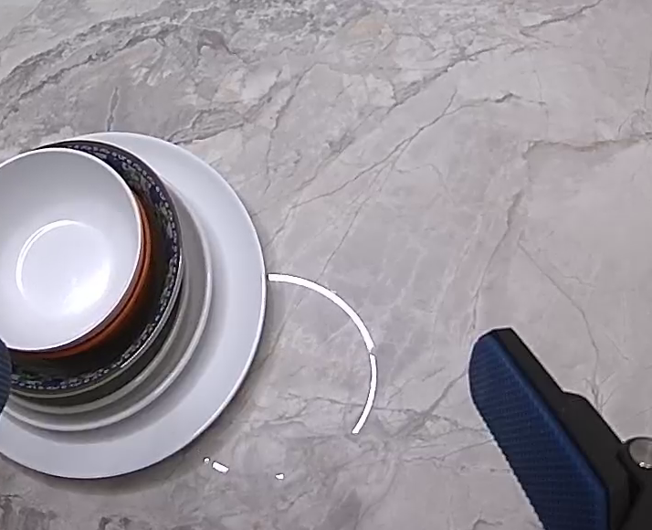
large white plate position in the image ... (236, 271)
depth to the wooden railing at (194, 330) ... Not in the image.
